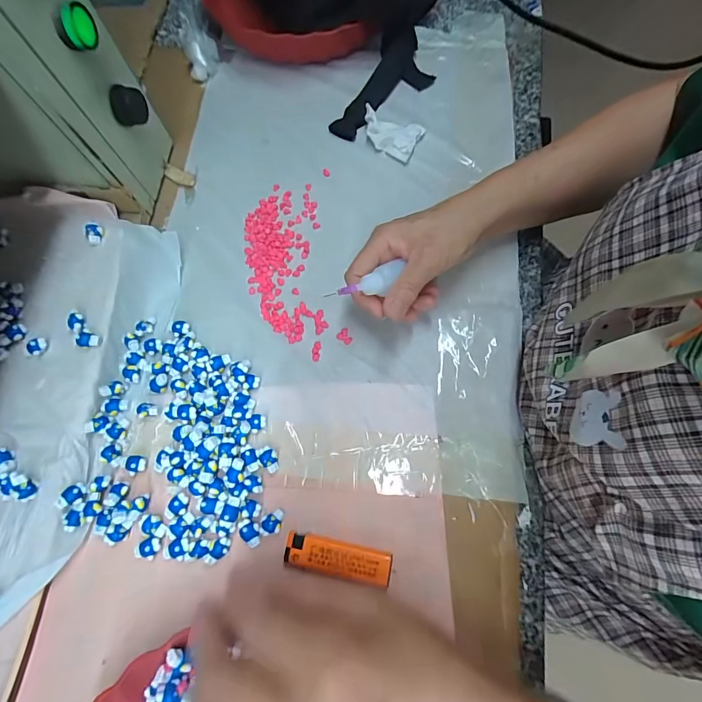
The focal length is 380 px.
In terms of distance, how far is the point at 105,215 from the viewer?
0.369 meters

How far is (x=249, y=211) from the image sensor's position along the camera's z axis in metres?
0.404

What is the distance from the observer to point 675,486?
6.83 inches

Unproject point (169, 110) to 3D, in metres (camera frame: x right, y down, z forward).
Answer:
(-0.216, -0.285, 0.451)

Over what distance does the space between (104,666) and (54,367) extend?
24.2 centimetres

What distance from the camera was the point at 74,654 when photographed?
286 mm

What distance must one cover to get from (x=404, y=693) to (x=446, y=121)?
49.5cm

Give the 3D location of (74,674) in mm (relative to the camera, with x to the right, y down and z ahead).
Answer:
(-205, 240, 282)

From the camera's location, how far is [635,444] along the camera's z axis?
185 millimetres

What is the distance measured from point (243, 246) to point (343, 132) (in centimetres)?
17.3

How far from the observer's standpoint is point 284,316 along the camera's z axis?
35.8 centimetres

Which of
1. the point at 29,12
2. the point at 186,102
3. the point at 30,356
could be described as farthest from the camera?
the point at 186,102

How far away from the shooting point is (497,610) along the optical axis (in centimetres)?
28.4

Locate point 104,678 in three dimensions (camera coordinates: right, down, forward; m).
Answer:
(-0.183, 0.243, 0.282)

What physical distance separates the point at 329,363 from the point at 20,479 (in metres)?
0.261

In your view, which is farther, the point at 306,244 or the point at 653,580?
the point at 306,244

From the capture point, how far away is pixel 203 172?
1.393ft

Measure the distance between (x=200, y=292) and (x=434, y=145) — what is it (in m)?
0.292

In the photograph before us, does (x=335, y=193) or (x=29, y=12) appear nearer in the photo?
(x=29, y=12)

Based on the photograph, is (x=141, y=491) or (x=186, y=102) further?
(x=186, y=102)

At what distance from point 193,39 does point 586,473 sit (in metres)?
0.596

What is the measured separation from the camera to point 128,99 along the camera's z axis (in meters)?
0.336

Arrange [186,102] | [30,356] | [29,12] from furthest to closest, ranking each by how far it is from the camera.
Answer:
[186,102]
[30,356]
[29,12]
